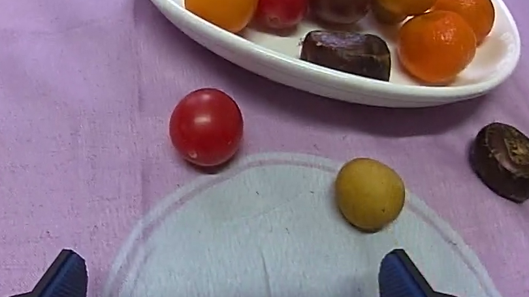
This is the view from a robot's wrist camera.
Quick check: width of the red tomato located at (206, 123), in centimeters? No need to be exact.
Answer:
3
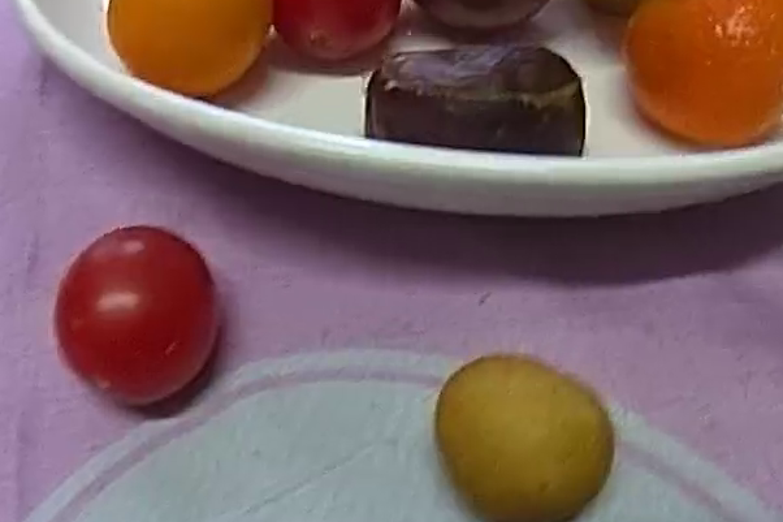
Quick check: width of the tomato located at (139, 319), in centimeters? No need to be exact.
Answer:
3
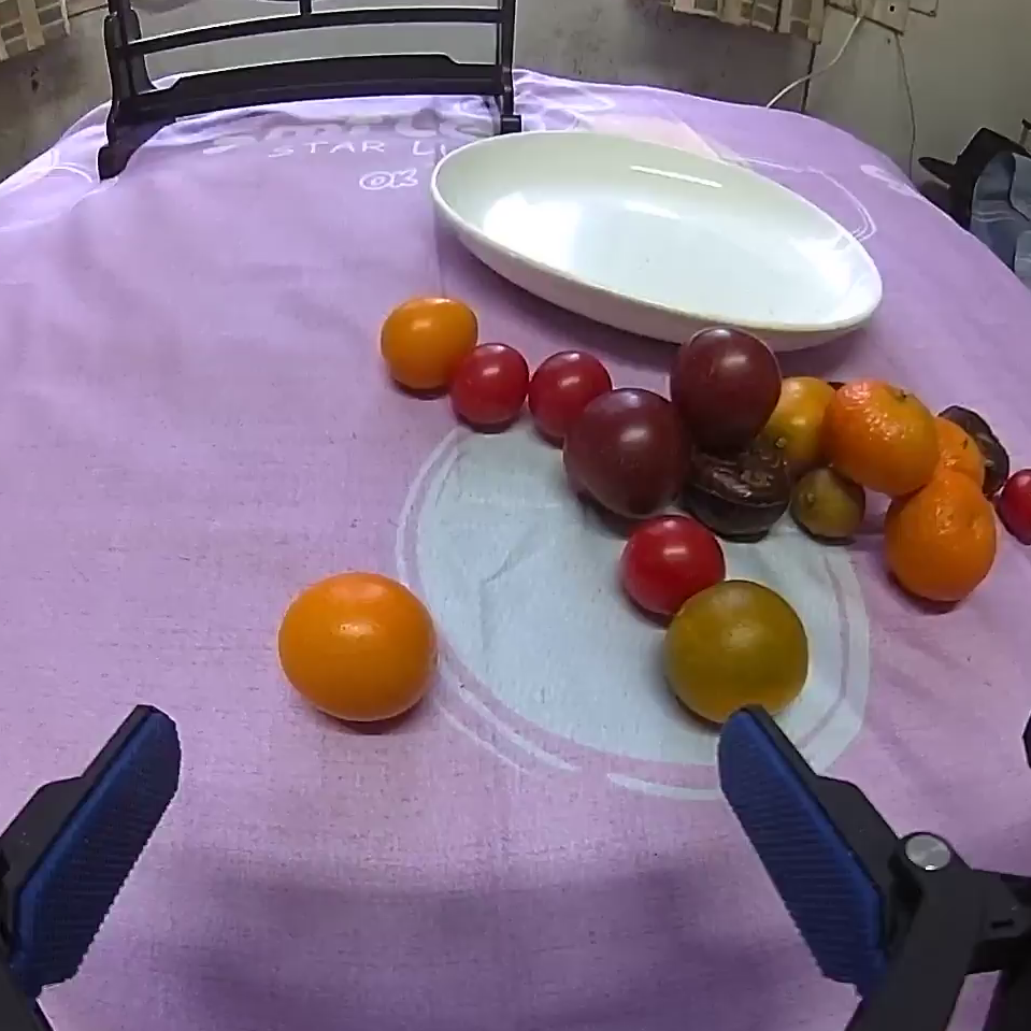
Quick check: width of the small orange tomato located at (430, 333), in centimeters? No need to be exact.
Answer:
3
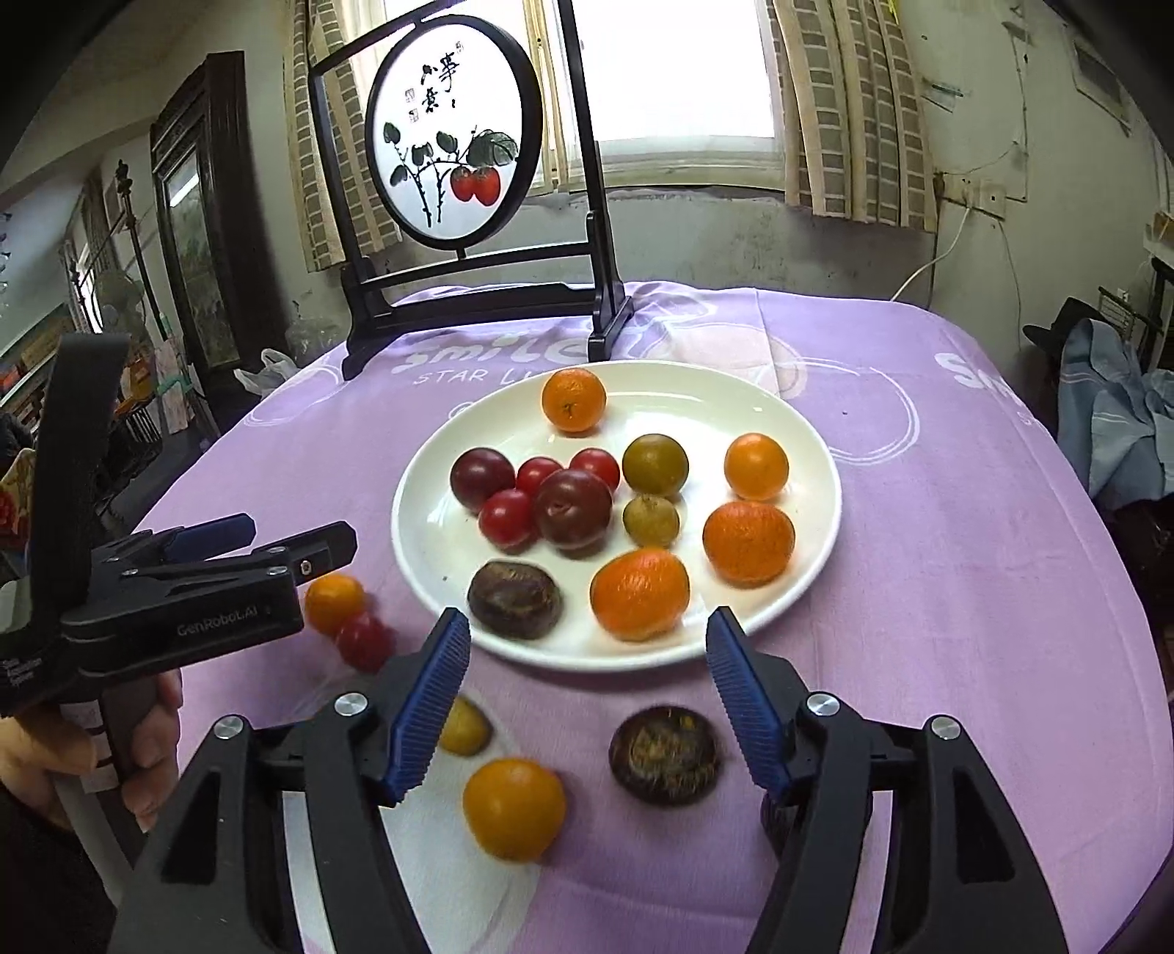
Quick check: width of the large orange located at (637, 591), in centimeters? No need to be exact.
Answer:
4
